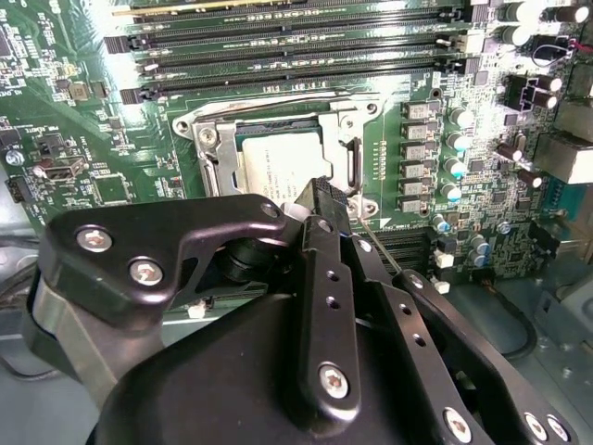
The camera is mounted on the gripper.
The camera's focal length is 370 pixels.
The z-distance from the camera to the surface at column 119, row 123 is 7.0 inches.
The depth at the surface at column 503, row 312 is 8.5 inches.
The estimated depth of the surface at column 270, row 75 from the camera is 6.7 inches.
The distance between the camera and the surface at column 32, row 114 comes out to 6.9 inches.
Straight-line distance, the surface at column 119, row 123 to the surface at column 503, row 312: 9.3 inches.
A string stretched from the surface at column 284, row 373 to the surface at column 270, row 75 would measure 5.4 inches.
The surface at column 373, row 390 appears at a camera distance of 3.0 inches.
The camera is separated from the surface at column 173, row 222 by 3.5 inches.
